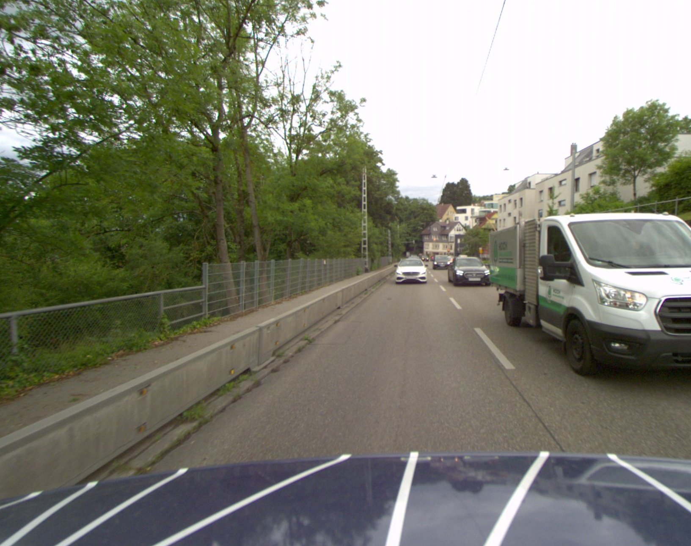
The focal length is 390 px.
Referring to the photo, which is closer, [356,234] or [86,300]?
[86,300]

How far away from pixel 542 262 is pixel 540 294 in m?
1.32

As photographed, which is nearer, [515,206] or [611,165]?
[611,165]

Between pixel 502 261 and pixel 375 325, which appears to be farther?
pixel 375 325

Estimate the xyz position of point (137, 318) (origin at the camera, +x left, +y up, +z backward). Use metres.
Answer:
(13.21, -2.96, -28.50)

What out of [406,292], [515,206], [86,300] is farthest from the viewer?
[515,206]

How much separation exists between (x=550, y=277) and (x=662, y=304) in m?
1.49

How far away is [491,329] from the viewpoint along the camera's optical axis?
8289 mm

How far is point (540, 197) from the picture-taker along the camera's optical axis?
47.1m

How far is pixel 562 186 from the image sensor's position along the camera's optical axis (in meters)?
39.0

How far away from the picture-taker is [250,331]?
8.74 meters

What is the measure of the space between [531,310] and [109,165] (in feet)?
20.6

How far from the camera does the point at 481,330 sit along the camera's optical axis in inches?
323

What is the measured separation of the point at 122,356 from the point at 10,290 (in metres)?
12.0

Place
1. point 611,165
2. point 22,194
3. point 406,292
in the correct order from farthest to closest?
1. point 611,165
2. point 406,292
3. point 22,194

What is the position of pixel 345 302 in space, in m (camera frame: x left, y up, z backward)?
(-0.11, -0.89, -11.91)

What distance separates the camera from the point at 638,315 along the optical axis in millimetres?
4324

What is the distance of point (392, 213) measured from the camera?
4481 centimetres

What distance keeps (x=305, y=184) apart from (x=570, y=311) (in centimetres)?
1743

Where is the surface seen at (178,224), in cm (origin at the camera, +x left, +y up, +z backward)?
(1332, 409, -3498)

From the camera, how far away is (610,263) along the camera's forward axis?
618 centimetres

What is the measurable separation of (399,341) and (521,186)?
62836 millimetres

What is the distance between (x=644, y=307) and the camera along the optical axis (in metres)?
4.33
